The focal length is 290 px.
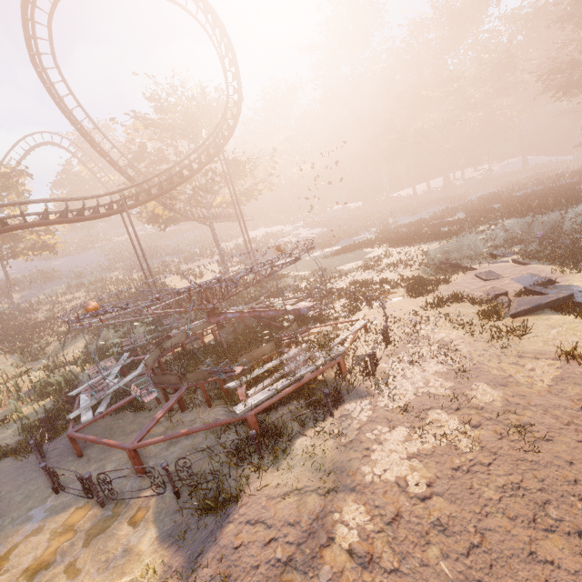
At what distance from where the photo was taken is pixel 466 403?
657 cm

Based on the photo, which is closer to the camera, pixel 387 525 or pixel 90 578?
pixel 387 525

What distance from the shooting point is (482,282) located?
1434 cm

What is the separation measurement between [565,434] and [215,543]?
668 cm

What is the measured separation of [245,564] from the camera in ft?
15.3

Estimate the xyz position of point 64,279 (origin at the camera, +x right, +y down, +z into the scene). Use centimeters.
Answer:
(-3080, -154, 3950)

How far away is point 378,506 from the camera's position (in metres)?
4.92

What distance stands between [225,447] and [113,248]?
201ft

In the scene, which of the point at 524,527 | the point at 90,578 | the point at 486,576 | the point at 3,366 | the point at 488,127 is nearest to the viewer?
the point at 486,576

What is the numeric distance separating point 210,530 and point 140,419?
23.2ft

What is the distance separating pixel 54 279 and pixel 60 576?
4883cm

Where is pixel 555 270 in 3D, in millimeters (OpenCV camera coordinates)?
(12085, -936, 13312)

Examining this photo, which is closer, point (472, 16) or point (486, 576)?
point (486, 576)

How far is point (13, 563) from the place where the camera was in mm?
6047

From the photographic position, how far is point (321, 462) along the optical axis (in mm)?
6098

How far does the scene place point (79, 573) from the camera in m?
5.44

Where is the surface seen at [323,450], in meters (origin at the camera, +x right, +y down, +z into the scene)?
(0.70, 3.46, 6.32)

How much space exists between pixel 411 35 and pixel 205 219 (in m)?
51.9

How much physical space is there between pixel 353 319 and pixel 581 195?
2484 centimetres

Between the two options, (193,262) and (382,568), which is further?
(193,262)

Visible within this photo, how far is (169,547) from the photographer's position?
5.32 meters

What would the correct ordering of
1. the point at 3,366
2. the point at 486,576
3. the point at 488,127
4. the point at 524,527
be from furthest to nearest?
the point at 488,127 → the point at 3,366 → the point at 524,527 → the point at 486,576

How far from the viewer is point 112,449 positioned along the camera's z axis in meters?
9.26
